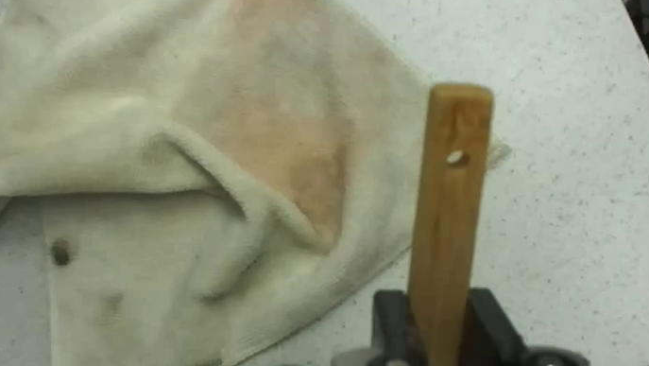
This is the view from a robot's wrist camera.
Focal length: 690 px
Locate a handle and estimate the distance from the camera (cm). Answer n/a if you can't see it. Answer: (447, 199), 15.8 centimeters
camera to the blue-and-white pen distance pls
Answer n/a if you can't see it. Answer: n/a
